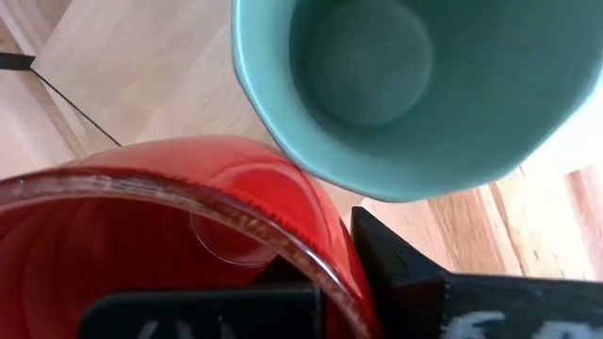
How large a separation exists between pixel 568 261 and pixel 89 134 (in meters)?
0.377

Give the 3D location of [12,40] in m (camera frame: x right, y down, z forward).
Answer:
(-0.216, -0.095, 0.223)

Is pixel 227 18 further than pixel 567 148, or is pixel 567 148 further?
pixel 567 148

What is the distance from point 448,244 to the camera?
23.1cm

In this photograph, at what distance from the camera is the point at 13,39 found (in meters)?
0.223

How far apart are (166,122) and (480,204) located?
0.725 ft

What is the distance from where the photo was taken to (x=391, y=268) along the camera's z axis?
0.210ft

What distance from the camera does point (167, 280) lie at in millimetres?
112

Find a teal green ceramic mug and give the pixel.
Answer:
[415,89]

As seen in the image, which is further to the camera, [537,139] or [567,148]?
[567,148]

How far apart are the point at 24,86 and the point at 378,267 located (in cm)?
29.5

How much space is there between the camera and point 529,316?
36mm

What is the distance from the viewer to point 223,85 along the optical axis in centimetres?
17.4

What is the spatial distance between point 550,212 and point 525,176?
3.4cm

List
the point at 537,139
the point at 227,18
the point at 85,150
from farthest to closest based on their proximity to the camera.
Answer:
1. the point at 85,150
2. the point at 227,18
3. the point at 537,139

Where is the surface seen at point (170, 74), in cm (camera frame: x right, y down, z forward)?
(-7.8, -5.5, 17.5)

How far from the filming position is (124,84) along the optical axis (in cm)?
17.8

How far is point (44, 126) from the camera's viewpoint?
0.236 m
